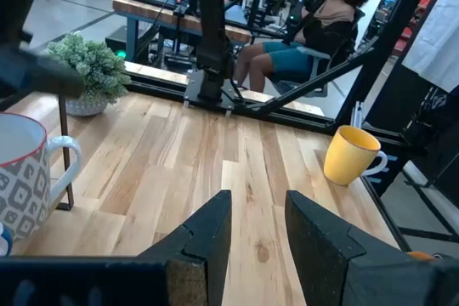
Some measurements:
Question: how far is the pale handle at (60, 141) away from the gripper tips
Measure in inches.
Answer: Approximately 9.3 inches.

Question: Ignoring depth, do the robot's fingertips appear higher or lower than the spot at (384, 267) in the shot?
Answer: Higher.

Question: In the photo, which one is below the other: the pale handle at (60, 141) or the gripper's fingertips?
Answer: The gripper's fingertips.

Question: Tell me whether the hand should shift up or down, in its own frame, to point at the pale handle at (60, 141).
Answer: Down.

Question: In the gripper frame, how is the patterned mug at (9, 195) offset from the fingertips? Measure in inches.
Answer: Left 7.9 inches, then down 2.1 inches, then forward 4.2 inches.

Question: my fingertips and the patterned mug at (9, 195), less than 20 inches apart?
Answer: yes

